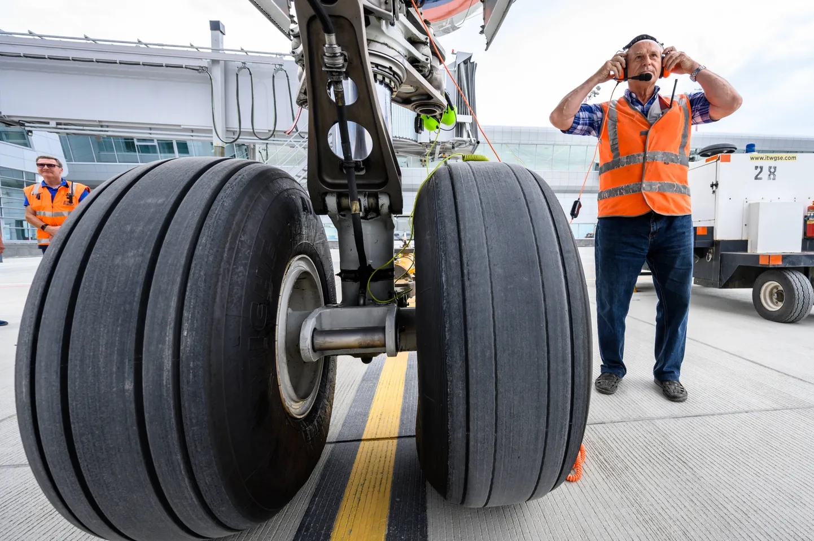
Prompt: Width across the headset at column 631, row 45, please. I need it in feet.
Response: 0.7

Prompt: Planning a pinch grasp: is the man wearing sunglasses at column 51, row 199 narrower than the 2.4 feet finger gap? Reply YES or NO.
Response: YES

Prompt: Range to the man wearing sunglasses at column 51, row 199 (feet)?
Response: 13.1

